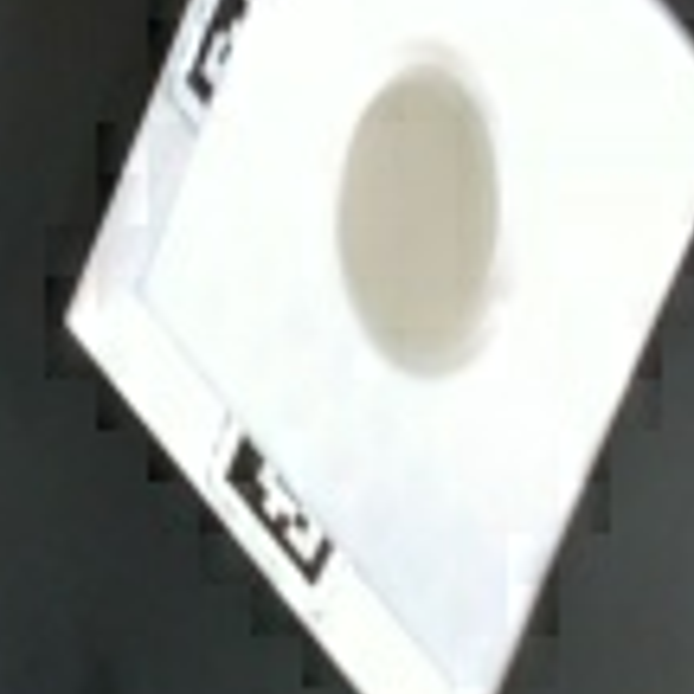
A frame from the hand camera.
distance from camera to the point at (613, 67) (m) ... 0.132
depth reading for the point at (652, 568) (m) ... 0.198
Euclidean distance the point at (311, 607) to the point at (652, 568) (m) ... 0.066
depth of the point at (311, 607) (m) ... 0.185
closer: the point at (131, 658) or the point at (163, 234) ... point at (163, 234)
